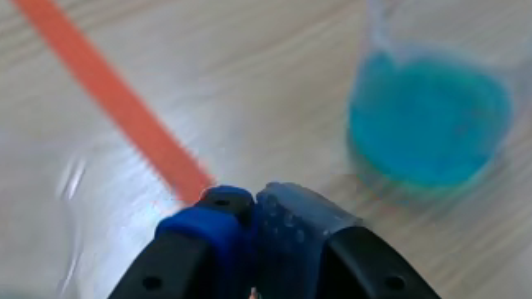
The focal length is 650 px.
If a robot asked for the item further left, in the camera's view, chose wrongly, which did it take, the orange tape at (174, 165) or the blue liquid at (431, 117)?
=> the blue liquid
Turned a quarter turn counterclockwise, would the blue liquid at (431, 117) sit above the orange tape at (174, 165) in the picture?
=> yes
